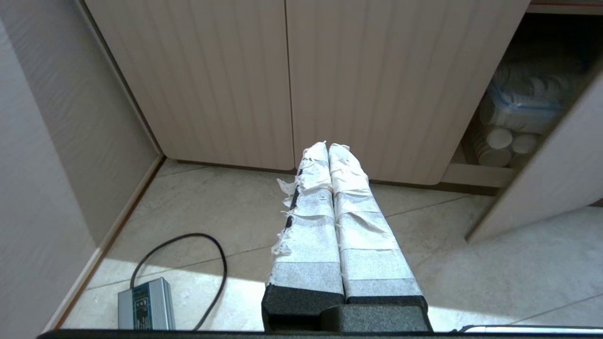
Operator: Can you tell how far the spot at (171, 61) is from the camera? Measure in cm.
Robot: 73.6
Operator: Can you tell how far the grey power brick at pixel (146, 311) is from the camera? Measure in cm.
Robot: 70.4
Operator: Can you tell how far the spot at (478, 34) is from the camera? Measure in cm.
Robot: 57.6
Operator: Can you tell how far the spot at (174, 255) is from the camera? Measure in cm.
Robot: 84.6
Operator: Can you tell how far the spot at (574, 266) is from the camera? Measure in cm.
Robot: 79.1
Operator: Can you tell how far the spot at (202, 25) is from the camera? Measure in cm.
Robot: 65.2
